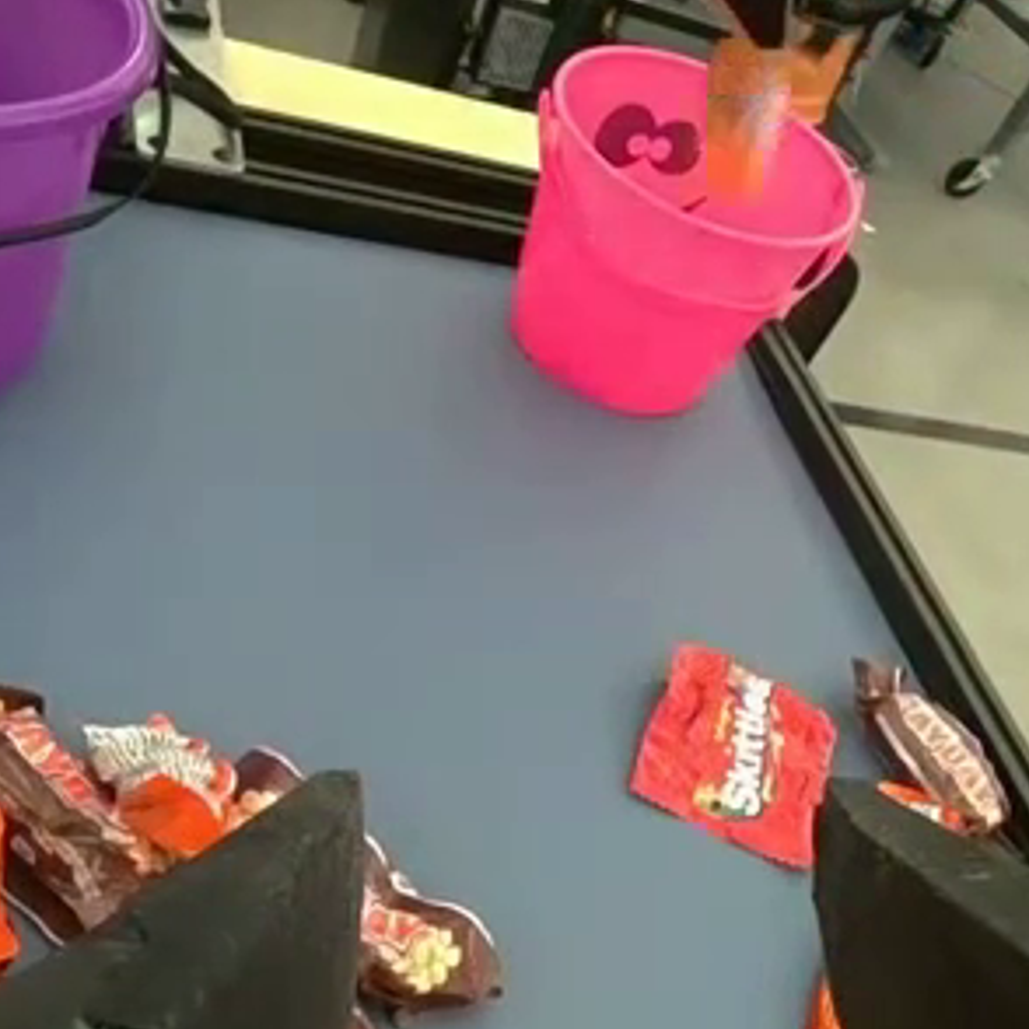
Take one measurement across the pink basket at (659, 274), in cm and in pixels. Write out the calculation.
Physical size: about 12.2 cm
Opposite edges: (541, 171), (783, 311)
Size in pixels = sqrt((783 - 541)^2 + (311 - 171)^2) = 280 px
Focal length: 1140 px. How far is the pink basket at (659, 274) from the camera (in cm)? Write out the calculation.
Depth = focal length * physical size / size in pixels = 1140 * 12.2 / 280 = 49.7 cm
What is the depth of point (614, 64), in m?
0.524
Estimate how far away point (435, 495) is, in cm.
46.6
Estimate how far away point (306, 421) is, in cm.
46.6
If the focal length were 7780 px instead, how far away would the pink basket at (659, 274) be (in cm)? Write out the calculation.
Depth = focal length * physical size / size in pixels = 7780 * 12.2 / 280 = 339.0 cm
